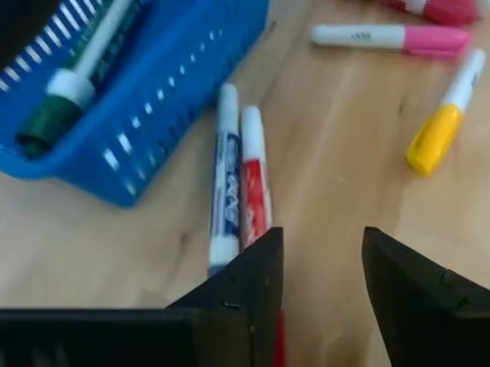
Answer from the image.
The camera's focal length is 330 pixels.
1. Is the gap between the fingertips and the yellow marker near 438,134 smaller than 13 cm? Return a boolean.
True
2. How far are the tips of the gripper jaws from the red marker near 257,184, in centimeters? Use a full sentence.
The distance separating the red marker near 257,184 from the fingertips is 4.1 cm.
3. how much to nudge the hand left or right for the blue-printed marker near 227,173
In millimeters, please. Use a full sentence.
The left-right offset of the blue-printed marker near 227,173 with respect to the end effector is 38 mm to the left.
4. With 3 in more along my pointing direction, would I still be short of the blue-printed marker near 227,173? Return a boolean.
False
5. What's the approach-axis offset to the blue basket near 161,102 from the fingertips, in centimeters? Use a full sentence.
Looking down the gripper's axis, the fingertips are behind the blue basket near 161,102 by 2.5 cm.
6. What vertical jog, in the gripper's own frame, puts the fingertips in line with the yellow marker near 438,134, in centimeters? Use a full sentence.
The up/down offset of the yellow marker near 438,134 from the tool axis, in the gripper's frame, is 2.7 cm up.
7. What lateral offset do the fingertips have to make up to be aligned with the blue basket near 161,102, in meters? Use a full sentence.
The arm's lateral step to align the jaws with the blue basket near 161,102 is 0.058 m to the left.
